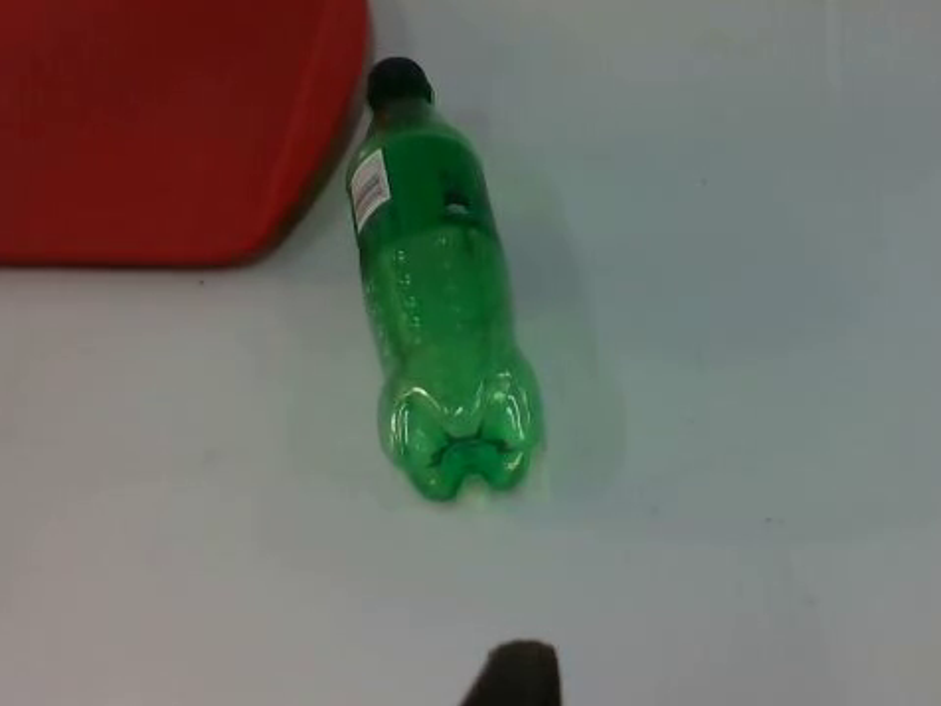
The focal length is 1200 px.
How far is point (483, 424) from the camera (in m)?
0.450
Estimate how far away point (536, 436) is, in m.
0.468
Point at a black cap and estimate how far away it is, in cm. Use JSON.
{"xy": [398, 78], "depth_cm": 58.0}
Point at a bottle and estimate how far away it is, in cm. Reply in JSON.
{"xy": [459, 408], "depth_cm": 44.7}
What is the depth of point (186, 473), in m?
0.485
